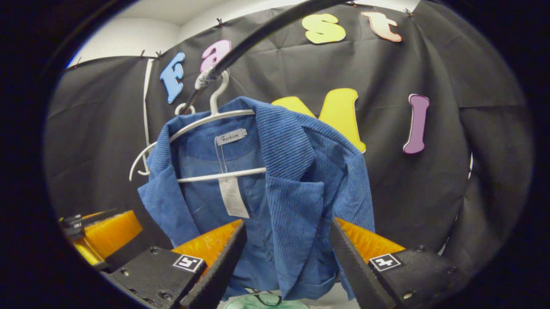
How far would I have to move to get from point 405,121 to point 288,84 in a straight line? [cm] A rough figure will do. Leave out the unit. 51
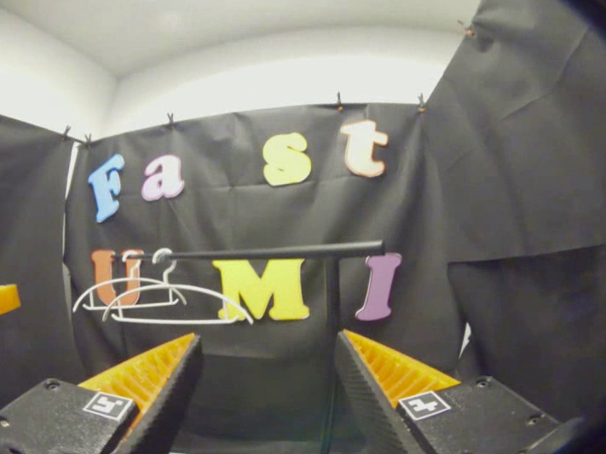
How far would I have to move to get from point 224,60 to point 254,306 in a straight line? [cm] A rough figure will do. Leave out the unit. 187
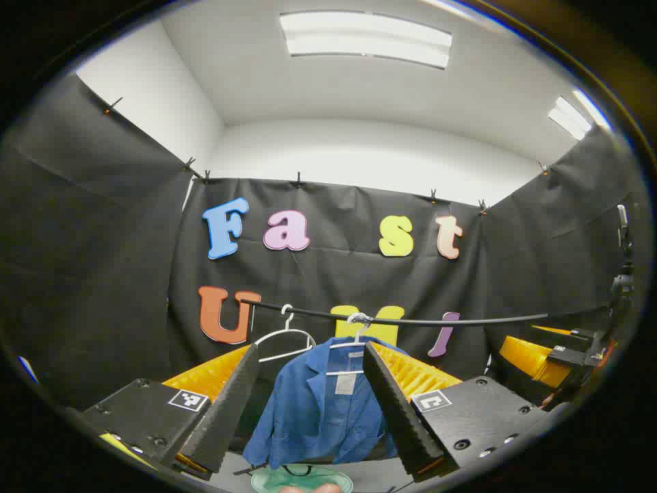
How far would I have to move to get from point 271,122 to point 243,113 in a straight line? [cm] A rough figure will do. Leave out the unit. 38
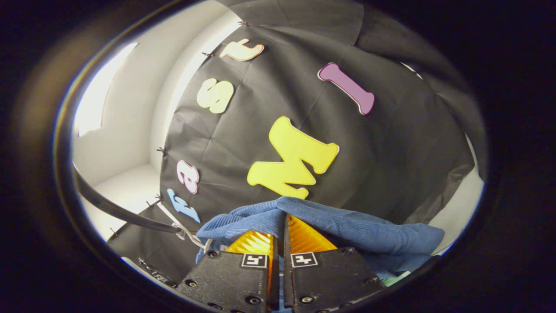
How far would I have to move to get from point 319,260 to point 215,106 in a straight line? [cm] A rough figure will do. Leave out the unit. 72
